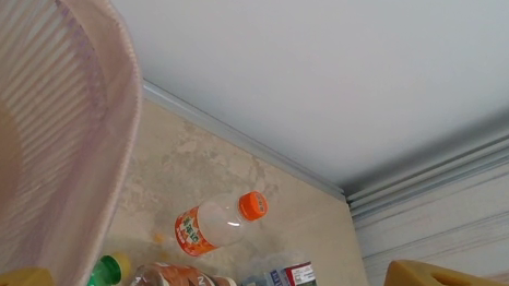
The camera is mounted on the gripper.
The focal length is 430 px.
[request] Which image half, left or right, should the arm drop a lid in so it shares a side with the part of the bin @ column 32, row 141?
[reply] Left.
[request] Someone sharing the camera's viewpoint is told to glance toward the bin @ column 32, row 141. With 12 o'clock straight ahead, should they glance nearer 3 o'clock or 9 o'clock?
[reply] 9 o'clock.
